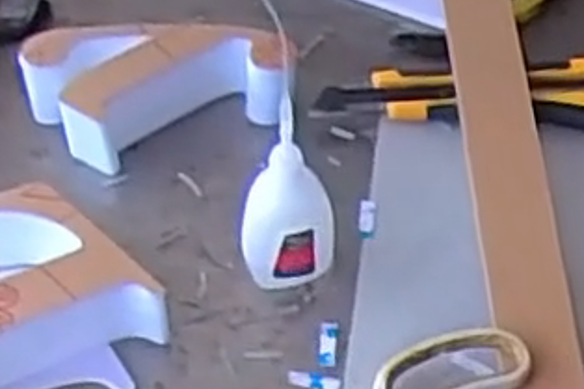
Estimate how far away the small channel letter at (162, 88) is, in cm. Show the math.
Edges: (27, 100), (282, 88)
Actual span ~ 13.5 cm
Apparent span = sqrt((282 - 27)**2 + (100 - 88)**2) = 255 px
Focal length ~ 1210 px
Distance = focal length * actual span / apparent span = 1210 * 13.5 / 255 = 64.1 cm
